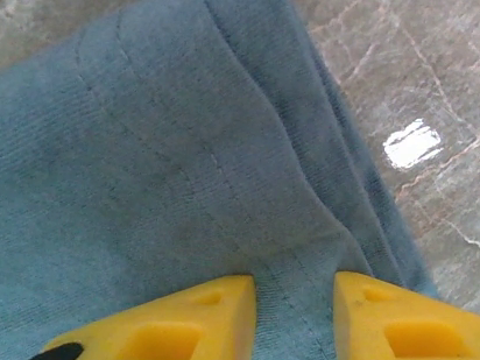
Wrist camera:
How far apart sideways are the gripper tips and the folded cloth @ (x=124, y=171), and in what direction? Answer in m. 0.027 to the left
